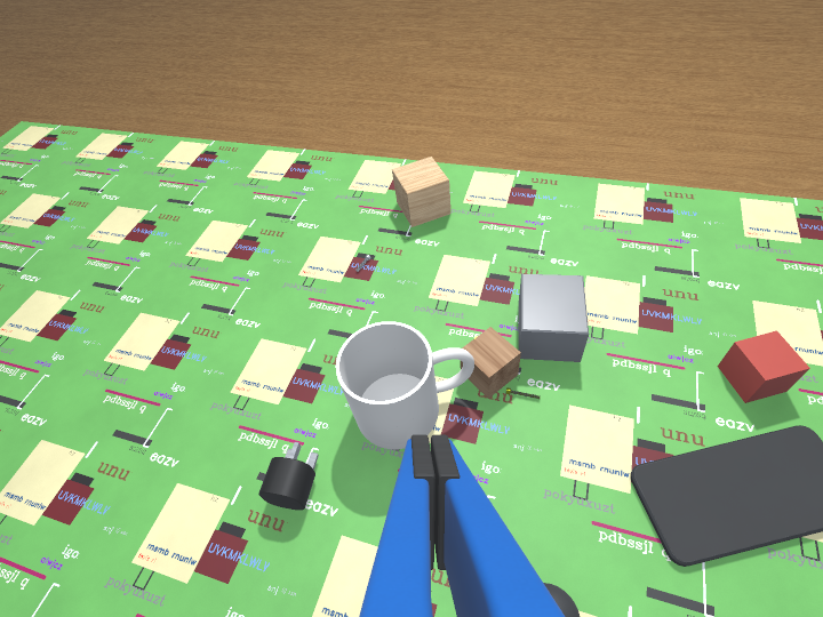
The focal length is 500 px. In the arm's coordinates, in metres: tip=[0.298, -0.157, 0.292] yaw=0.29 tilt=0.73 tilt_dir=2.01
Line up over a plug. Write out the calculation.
Plug: pixel (289, 480)
Where the gripper would land if lowered straight down: (455, 598)
Gap right in the image: about -0.127 m
Gap up in the image: about 0.080 m
Image right, in the arm's axes = (cos(yaw), sin(yaw)) = (cos(0.29), sin(0.29)) = (0.958, 0.286)
Image up, in the arm's axes = (-sin(yaw), cos(yaw)) = (-0.286, 0.958)
Move = gap right * image right + gap up * image up = -0.127 * (0.958, 0.286) + 0.080 * (-0.286, 0.958) = (-0.145, 0.040) m
New position = tip + move = (0.298, -0.157) + (-0.145, 0.040) = (0.153, -0.117) m
Distance to move = sqrt((-0.145)^2 + 0.040^2) = 0.150 m
Lined up before the move (within 0.02 m)? 0.150 >= 0.02, so no
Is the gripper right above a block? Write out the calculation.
Block: pixel (492, 361)
Where the gripper would land if lowered straight down: (455, 598)
Gap right in the image: about 0.044 m
Gap up in the image: about 0.179 m
Image right, in the arm's axes = (cos(yaw), sin(yaw)) = (cos(0.29), sin(0.29)) = (0.958, 0.286)
Image up, in the arm's axes = (-sin(yaw), cos(yaw)) = (-0.286, 0.958)
Move = gap right * image right + gap up * image up = 0.044 * (0.958, 0.286) + 0.179 * (-0.286, 0.958) = (-0.009, 0.184) m
New position = tip + move = (0.298, -0.157) + (-0.009, 0.184) = (0.289, 0.027) m
Distance to move = sqrt((-0.009)^2 + 0.184^2) = 0.184 m
Lined up (within 0.02 m)? 0.184 >= 0.02, so no
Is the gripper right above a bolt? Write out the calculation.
Bolt: pixel (520, 393)
Where the gripper would land if lowered straight down: (455, 598)
Gap right in the image: about 0.070 m
Gap up in the image: about 0.164 m
Image right, in the arm's axes = (cos(yaw), sin(yaw)) = (cos(0.29), sin(0.29)) = (0.958, 0.286)
Image up, in the arm's axes = (-sin(yaw), cos(yaw)) = (-0.286, 0.958)
Move = gap right * image right + gap up * image up = 0.070 * (0.958, 0.286) + 0.164 * (-0.286, 0.958) = (0.020, 0.177) m
New position = tip + move = (0.298, -0.157) + (0.020, 0.177) = (0.318, 0.020) m
Distance to move = sqrt(0.020^2 + 0.177^2) = 0.178 m
Lined up (within 0.02 m)? 0.178 >= 0.02, so no
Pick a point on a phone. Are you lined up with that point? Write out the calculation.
Phone: pixel (735, 495)
Where the gripper would land if lowered straight down: (455, 598)
Gap right in the image: about 0.221 m
Gap up in the image: about 0.065 m
Image right, in the arm's axes = (cos(yaw), sin(yaw)) = (cos(0.29), sin(0.29)) = (0.958, 0.286)
Image up, in the arm's axes = (-sin(yaw), cos(yaw)) = (-0.286, 0.958)
Move = gap right * image right + gap up * image up = 0.221 * (0.958, 0.286) + 0.065 * (-0.286, 0.958) = (0.193, 0.125) m
New position = tip + move = (0.298, -0.157) + (0.193, 0.125) = (0.491, -0.032) m
Distance to move = sqrt(0.193^2 + 0.125^2) = 0.230 m
Lined up (within 0.02 m)? 0.230 >= 0.02, so no
